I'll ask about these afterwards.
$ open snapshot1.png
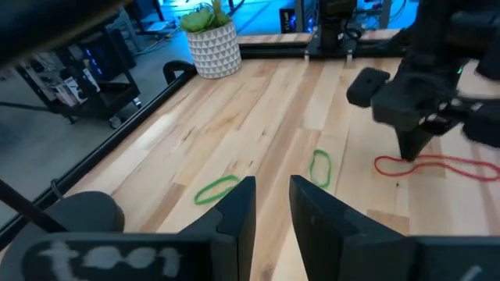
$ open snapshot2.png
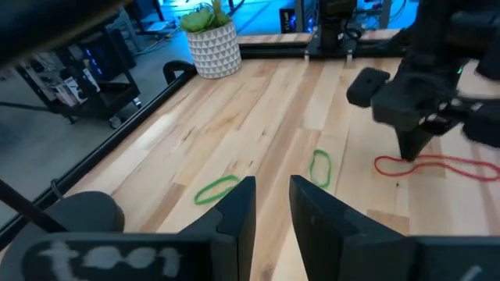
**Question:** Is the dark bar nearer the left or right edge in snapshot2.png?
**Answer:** left

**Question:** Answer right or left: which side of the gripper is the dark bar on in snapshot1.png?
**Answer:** left

